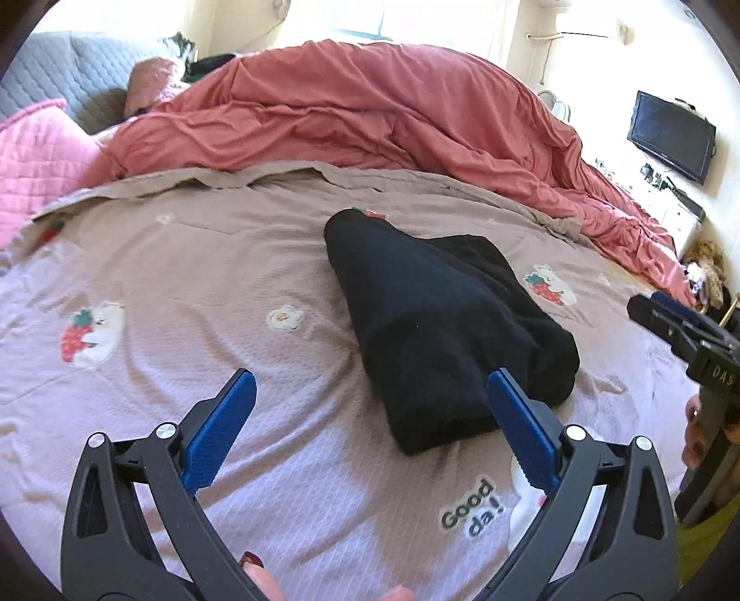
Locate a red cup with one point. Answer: There isn't a red cup in this view.
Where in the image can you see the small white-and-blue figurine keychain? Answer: I don't see a small white-and-blue figurine keychain.
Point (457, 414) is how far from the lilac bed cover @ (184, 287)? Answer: 10.5 inches
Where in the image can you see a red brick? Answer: I don't see the red brick anywhere in the frame.
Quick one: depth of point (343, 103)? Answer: 19.0 inches
